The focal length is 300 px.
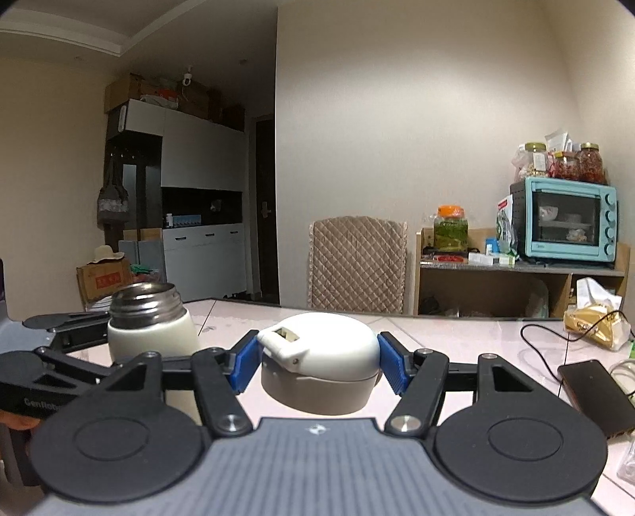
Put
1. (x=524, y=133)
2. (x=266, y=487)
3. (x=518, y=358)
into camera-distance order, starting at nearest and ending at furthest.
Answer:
(x=266, y=487)
(x=518, y=358)
(x=524, y=133)

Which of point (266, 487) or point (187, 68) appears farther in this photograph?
point (187, 68)

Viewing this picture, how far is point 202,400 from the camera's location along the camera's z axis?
6.6cm

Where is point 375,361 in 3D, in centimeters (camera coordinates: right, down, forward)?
(2.5, 4.1, 12.6)

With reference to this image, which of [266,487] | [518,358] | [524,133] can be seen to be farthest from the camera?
[524,133]

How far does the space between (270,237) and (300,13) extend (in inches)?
92.74

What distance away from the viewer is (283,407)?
0.309 metres

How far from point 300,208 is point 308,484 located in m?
1.484

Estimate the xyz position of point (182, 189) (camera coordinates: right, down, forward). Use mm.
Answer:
(-1317, -749, 2558)

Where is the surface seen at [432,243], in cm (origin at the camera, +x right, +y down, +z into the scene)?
(48.0, -10.3, 119.8)

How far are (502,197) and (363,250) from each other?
68.4 cm

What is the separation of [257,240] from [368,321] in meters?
2.909

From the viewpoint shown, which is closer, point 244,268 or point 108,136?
point 108,136

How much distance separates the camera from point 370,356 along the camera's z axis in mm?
123

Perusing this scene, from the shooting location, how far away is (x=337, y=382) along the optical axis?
118mm

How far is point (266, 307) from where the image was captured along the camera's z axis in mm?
692

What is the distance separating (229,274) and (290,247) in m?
1.663

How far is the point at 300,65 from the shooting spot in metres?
1.355

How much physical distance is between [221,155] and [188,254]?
1.097m

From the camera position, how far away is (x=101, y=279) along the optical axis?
1694 millimetres

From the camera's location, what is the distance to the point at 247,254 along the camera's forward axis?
328.9cm

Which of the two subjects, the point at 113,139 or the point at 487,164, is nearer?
the point at 487,164

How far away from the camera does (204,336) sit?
507 millimetres
